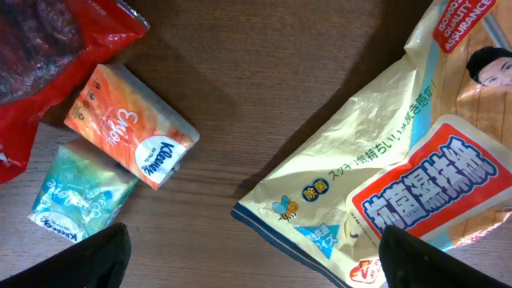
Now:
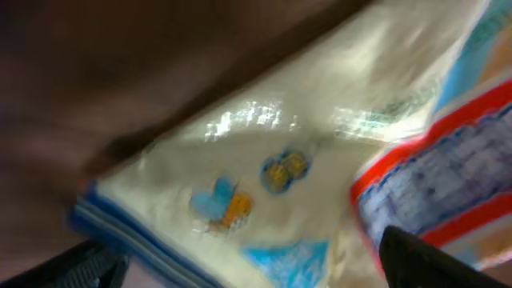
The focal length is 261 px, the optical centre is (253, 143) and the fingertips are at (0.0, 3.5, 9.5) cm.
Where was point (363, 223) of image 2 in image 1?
[365, 217]
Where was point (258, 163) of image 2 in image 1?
[301, 187]
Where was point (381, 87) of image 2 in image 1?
[360, 139]
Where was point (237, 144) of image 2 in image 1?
[291, 179]
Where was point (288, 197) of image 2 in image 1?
[316, 203]
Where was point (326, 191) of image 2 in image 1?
[337, 199]
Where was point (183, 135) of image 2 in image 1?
[269, 177]
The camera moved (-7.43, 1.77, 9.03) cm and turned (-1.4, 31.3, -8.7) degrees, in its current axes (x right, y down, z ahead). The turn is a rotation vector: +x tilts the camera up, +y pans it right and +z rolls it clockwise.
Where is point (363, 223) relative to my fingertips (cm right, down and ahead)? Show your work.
Match in image 1: (365, 217)
Lens distortion: small
With the camera's turn undone = (365, 217) rotated by (1.4, -31.3, 8.7) degrees = (205, 210)
Parallax in x = 205 - 363 = -158 px
Pixels from centre = 205 - 253 = -48 px
Depth = (focal length * move right - pixels from centre * move ahead) / parallax = (261 * (-7.43) - (-48) * 9.03) / (-158) = (-1939.23 - (-433.44)) / (-158) = -1505.79 / (-158) = 9.5 cm
Right of the camera = (x - centre x) * depth / focal length = (363 - 253) * 9.5 / 261 = 4.0 cm
Down from the camera = (y - centre y) * depth / focal length = (223 - 143) * 9.5 / 261 = 2.9 cm
Offset = (right, down, depth) - fingertips = (4.0, 2.9, 9.5) - (0.0, 3.5, 9.5) = (4.0, -0.6, 0.0) cm
Between the fingers? maybe
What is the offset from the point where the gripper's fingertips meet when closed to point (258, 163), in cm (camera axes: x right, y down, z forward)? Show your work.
Match in image 1: (301, 187)
Lens distortion: small
With the camera's turn undone = (301, 187) rotated by (1.4, -31.3, 8.7) degrees = (147, 178)
Parallax in x = 147 - 258 = -111 px
Pixels from centre = 147 - 253 = -106 px
Depth = (focal length * move right - pixels from centre * move ahead) / parallax = (261 * (-7.43) - (-106) * 9.03) / (-111) = (-1939.23 - (-957.18)) / (-111) = -982.05 / (-111) = 8.8 cm
Right of the camera = (x - centre x) * depth / focal length = (258 - 253) * 8.8 / 261 = 0.2 cm
Down from the camera = (y - centre y) * depth / focal length = (163 - 143) * 8.8 / 261 = 0.7 cm
Offset = (right, down, depth) - fingertips = (0.2, 0.7, 8.8) - (0.0, 3.5, 9.5) = (0.2, -2.8, -0.7) cm
Between the fingers? no
